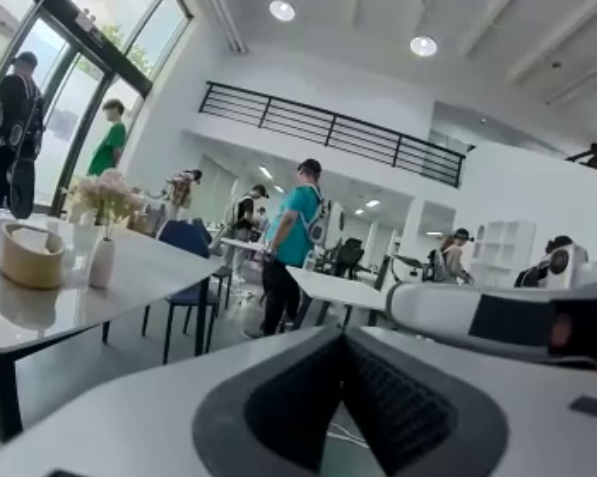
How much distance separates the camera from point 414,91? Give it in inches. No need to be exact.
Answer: 201
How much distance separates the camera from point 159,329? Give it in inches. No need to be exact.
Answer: 78
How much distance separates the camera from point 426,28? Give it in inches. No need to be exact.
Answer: 172
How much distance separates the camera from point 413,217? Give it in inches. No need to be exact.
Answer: 198
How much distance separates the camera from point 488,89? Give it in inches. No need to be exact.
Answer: 191
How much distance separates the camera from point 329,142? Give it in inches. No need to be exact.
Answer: 212
